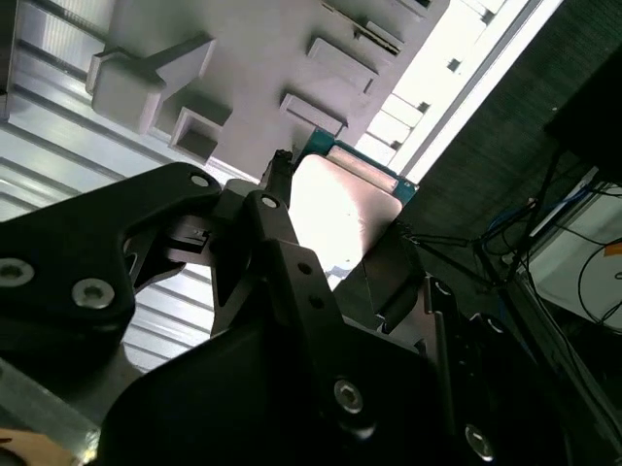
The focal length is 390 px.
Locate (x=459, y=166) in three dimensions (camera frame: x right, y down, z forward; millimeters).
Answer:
(485, -210, 1246)

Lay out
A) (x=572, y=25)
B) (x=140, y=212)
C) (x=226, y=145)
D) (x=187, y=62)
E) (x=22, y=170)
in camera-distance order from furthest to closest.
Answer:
1. (x=572, y=25)
2. (x=22, y=170)
3. (x=226, y=145)
4. (x=187, y=62)
5. (x=140, y=212)

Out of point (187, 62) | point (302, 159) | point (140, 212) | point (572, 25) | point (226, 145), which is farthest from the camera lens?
point (572, 25)

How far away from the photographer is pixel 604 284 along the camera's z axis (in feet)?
4.354

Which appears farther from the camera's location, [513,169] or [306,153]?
[513,169]

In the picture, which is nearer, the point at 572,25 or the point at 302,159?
the point at 302,159

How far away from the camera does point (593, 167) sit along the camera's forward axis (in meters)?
1.004

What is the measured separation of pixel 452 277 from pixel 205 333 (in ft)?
3.911

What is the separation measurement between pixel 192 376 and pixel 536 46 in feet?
4.213

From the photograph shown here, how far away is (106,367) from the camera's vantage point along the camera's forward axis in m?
0.063

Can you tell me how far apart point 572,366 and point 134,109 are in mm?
1209

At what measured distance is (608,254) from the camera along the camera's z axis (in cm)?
125.2

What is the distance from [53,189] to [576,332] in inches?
71.50

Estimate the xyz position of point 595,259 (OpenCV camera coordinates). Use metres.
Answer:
(0.948, 0.095, 1.265)

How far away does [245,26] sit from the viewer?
11.58 inches

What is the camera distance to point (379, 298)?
13.6 cm

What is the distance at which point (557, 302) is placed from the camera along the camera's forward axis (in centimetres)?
137.9

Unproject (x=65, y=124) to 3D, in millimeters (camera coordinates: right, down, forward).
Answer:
(-221, -97, 346)

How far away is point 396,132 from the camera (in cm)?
34.4

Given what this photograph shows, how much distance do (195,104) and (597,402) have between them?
114.9 centimetres

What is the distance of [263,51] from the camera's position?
0.304 metres

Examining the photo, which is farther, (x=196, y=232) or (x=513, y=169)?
(x=513, y=169)

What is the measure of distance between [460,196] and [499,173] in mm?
140
